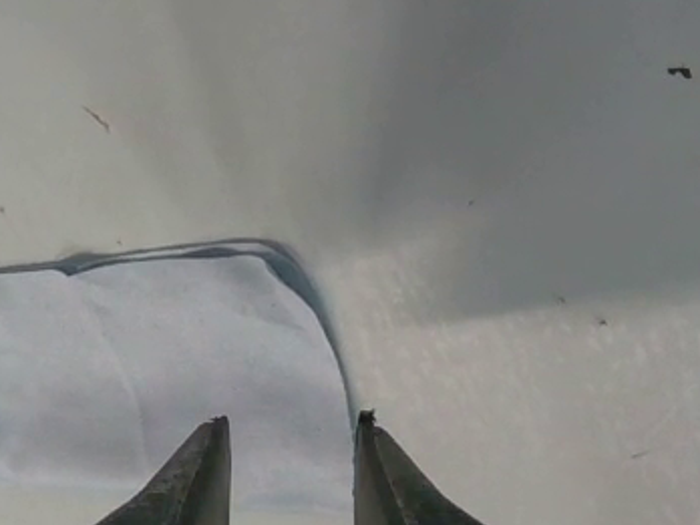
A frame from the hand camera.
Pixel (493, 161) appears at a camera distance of 14.2 cm.
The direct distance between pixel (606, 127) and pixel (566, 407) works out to 5.4 cm.
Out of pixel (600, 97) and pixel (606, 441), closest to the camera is pixel (600, 97).
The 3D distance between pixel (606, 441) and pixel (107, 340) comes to 11.1 cm.
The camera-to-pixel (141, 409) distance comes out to 20.5 cm.
